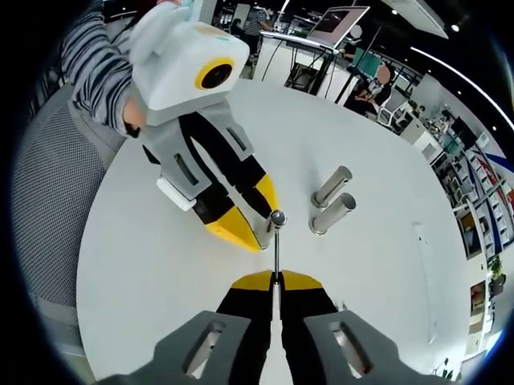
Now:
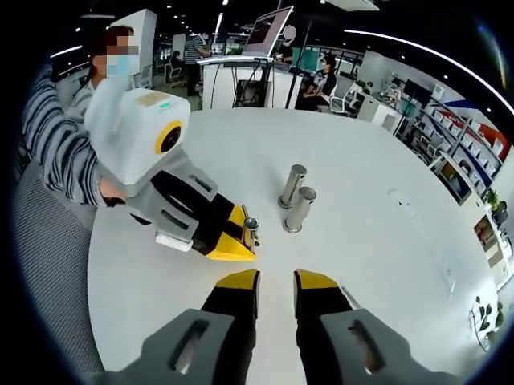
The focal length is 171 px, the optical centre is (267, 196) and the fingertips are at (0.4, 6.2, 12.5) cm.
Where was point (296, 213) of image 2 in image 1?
[328, 216]
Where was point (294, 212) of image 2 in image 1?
[326, 214]
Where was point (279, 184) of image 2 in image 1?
[318, 180]
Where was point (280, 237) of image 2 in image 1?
[303, 235]
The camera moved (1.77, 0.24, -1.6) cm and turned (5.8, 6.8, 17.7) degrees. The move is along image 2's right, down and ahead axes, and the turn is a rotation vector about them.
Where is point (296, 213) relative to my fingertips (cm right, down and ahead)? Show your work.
Match in image 1: (328, 216)
Lens distortion: too large to triangulate
Depth by eye ≈ 19.3 cm
Right of the camera = (x − centre x) × depth ÷ focal length = (296 − 267) × 19.3 ÷ 171 = 3.3 cm
Down from the camera = (y − centre y) × depth ÷ focal length = (213 − 196) × 19.3 ÷ 171 = 1.9 cm
From the fingertips = (right, down, depth) − fingertips = (3.3, 1.9, 19.3) − (0.4, 6.2, 12.5) = (2.9, -4.3, 6.8) cm
Between the fingers? no
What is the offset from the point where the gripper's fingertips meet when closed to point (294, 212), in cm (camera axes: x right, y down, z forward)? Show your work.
Match in image 1: (326, 214)
Lens distortion: too large to triangulate
Depth by eye ≈ 19.5 cm
Right of the camera = (x − centre x) × depth ÷ focal length = (294 − 267) × 19.5 ÷ 171 = 3.1 cm
Down from the camera = (y − centre y) × depth ÷ focal length = (212 − 196) × 19.5 ÷ 171 = 1.8 cm
From the fingertips = (right, down, depth) − fingertips = (3.1, 1.8, 19.5) − (0.4, 6.2, 12.5) = (2.7, -4.4, 7.0) cm
Between the fingers? no
